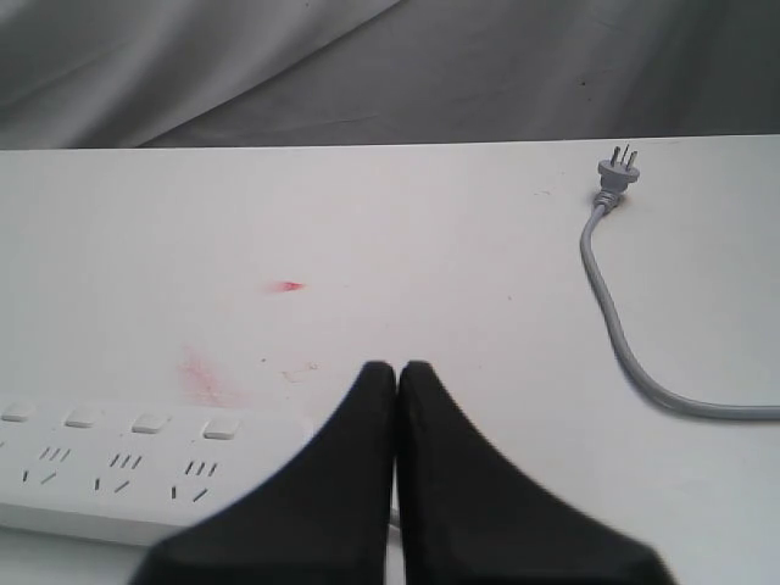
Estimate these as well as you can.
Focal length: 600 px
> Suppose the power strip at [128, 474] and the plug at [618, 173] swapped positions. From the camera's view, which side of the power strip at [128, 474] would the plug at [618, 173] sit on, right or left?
Left
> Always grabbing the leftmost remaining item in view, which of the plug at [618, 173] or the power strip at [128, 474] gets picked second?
The plug
